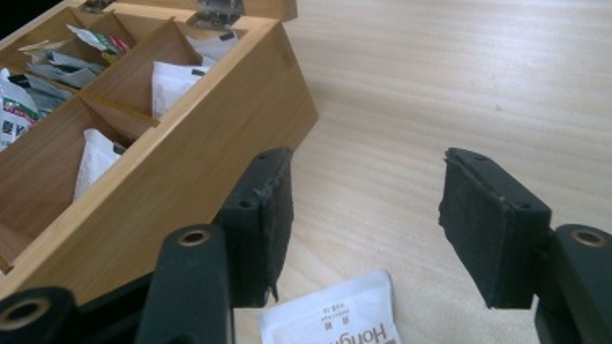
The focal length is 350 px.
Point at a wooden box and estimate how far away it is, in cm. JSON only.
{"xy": [81, 245], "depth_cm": 12.8}
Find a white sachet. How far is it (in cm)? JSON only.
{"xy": [341, 315], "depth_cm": 14.9}
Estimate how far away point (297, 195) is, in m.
0.203
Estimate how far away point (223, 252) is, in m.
0.063
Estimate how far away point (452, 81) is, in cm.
23.0
